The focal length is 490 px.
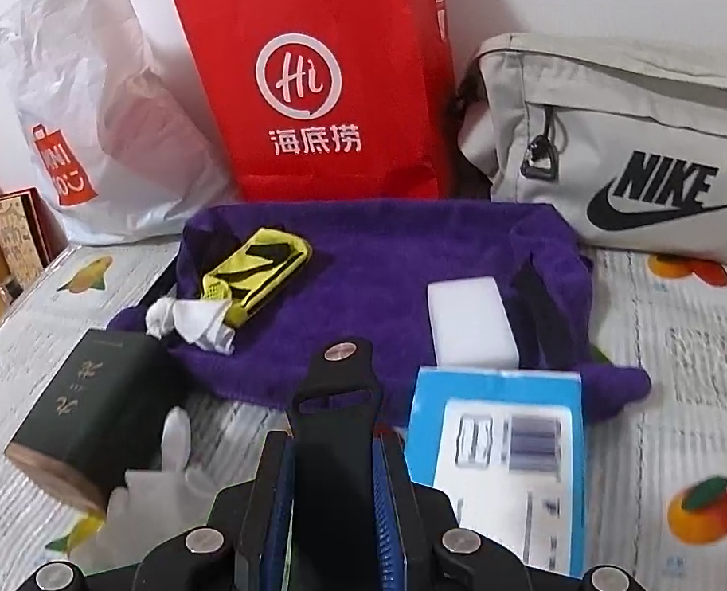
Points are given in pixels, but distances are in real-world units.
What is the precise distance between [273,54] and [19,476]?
0.426 meters

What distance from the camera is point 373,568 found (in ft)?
0.319

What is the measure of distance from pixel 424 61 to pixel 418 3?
0.052 metres

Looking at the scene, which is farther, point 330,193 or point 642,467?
point 330,193

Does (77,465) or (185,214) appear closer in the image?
(77,465)

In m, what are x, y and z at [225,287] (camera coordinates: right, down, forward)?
(-0.113, -0.007, 0.392)

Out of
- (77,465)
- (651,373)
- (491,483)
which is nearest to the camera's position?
(491,483)

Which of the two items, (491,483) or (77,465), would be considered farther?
(77,465)

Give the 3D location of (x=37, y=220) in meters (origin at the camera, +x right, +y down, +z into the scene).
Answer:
(-0.641, -0.159, 0.810)

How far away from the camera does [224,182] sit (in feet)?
1.772

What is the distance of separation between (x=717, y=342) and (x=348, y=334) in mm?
293

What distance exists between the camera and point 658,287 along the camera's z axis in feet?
1.197

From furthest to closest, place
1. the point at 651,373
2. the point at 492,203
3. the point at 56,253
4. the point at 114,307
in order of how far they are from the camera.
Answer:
1. the point at 56,253
2. the point at 114,307
3. the point at 492,203
4. the point at 651,373

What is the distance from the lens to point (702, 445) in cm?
24.7

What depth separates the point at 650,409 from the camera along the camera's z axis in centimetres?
27.7

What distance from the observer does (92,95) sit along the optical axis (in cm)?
40.1

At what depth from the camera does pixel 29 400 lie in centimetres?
36.9

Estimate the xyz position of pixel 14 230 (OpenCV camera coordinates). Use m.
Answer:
(-0.706, -0.144, 0.810)

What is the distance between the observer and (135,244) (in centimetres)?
54.9

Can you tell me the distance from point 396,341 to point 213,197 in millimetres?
301

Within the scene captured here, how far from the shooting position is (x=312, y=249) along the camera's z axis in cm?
43.6

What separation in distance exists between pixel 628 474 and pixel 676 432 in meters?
0.049

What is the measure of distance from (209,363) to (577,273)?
26.9 centimetres
